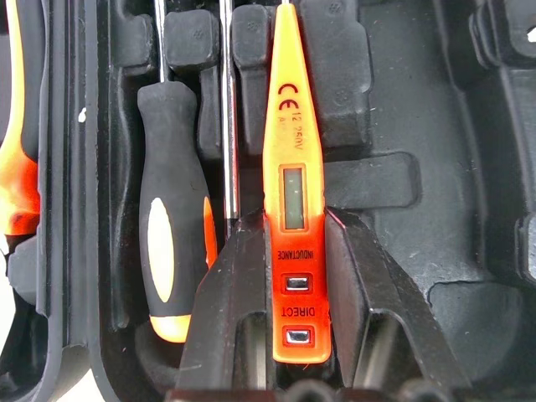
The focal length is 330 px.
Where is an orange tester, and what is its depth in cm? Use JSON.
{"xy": [293, 169], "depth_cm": 9.2}
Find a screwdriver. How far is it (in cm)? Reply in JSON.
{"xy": [177, 247], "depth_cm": 9.7}
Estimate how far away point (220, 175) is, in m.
0.11
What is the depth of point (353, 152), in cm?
10.5
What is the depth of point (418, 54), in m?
0.11
